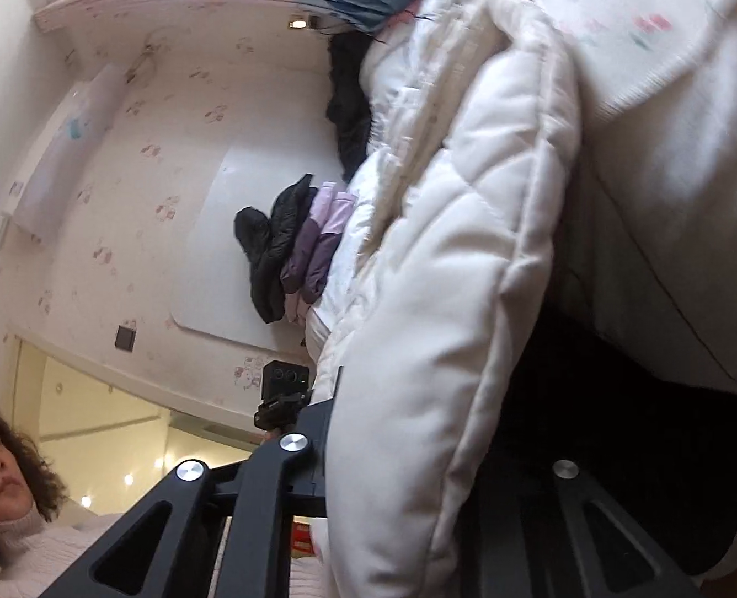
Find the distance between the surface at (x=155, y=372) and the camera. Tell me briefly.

Seen from the camera, the surface at (x=155, y=372) lies at a depth of 109.5 centimetres.

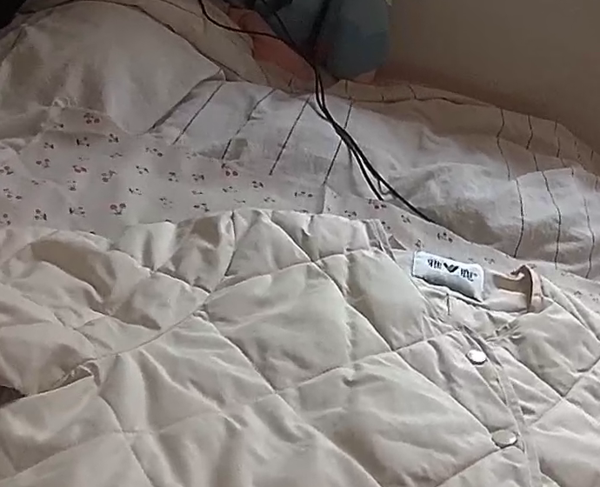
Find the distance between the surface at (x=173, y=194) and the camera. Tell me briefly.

Seen from the camera, the surface at (x=173, y=194) lies at a depth of 48.2 centimetres.

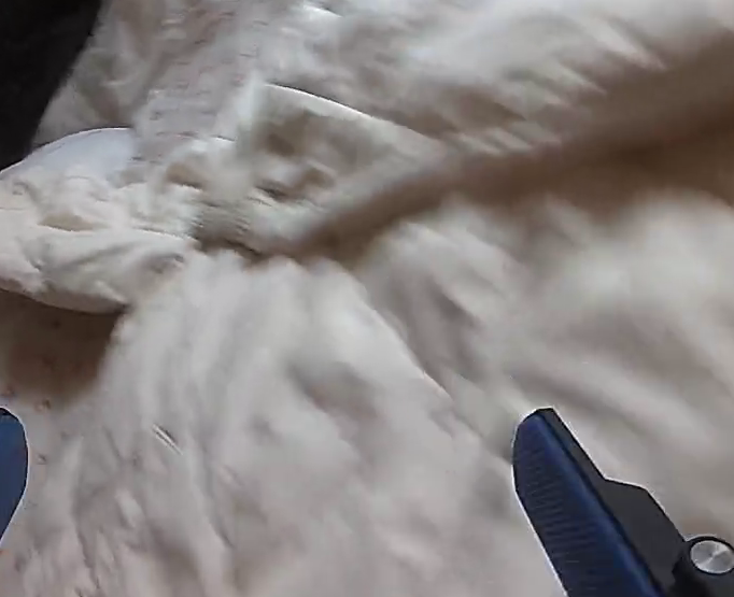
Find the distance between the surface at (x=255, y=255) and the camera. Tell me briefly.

Seen from the camera, the surface at (x=255, y=255) lies at a depth of 33.3 centimetres.

